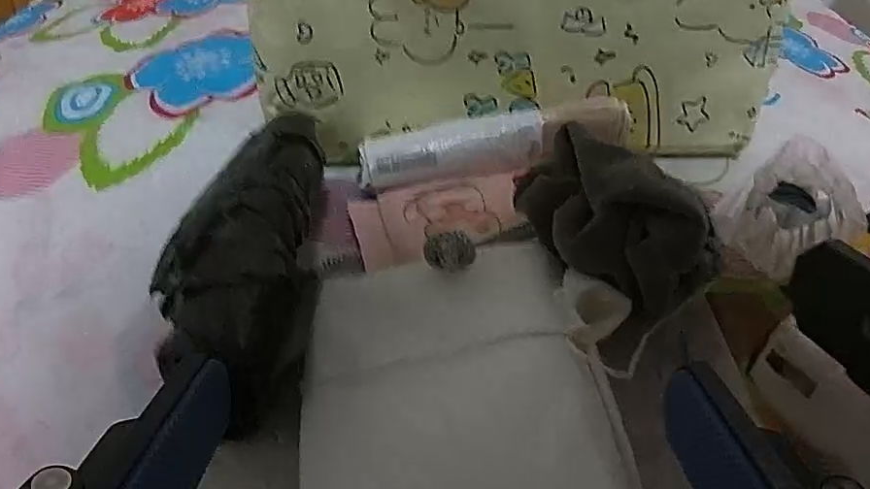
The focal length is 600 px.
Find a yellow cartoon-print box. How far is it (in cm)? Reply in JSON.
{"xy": [518, 15], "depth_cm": 18.8}
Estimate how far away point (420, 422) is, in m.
0.118
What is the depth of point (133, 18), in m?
0.356
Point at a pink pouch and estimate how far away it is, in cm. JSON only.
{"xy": [440, 213], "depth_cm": 19.2}
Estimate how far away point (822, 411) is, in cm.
10.4
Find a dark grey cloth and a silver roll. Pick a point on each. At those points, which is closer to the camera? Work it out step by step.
Dark grey cloth: at (619, 218), depth: about 13.8 cm
Silver roll: at (450, 146), depth: about 19.9 cm
Depths: 13.8 < 19.9
Closer to the camera: dark grey cloth
